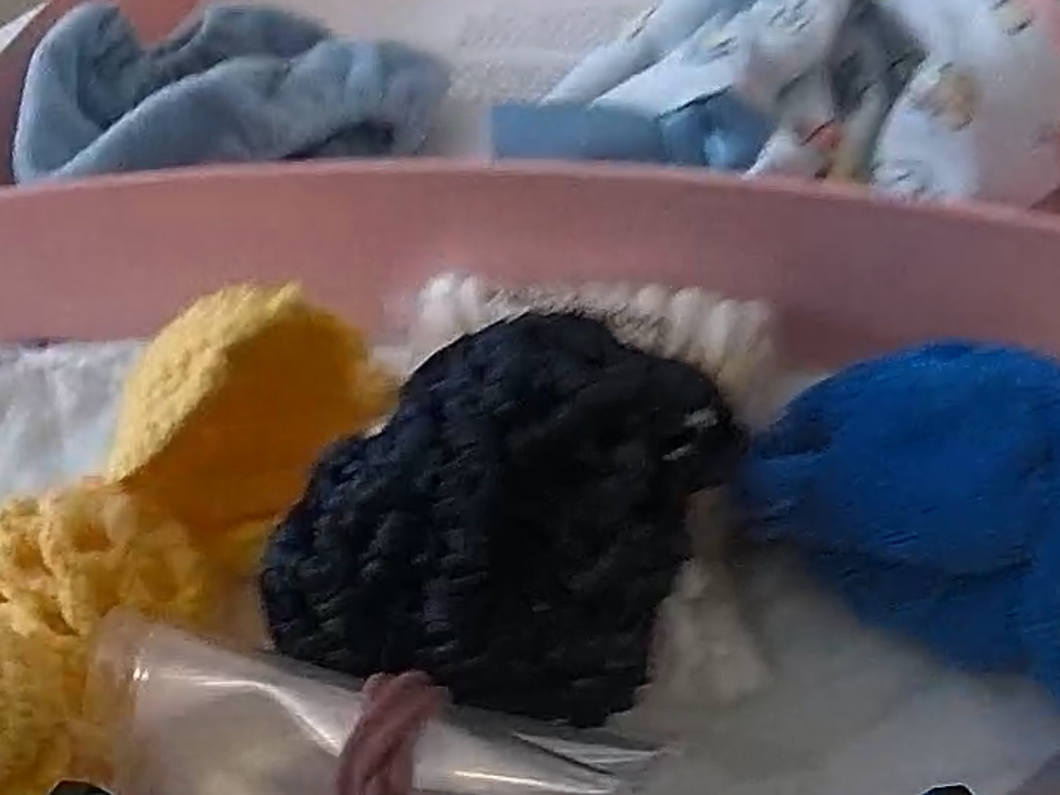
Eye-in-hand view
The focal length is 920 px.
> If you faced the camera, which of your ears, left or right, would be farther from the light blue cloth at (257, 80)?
Left
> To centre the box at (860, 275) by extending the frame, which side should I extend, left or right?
Right
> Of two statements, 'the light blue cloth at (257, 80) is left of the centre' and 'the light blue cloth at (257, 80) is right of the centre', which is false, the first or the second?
The second
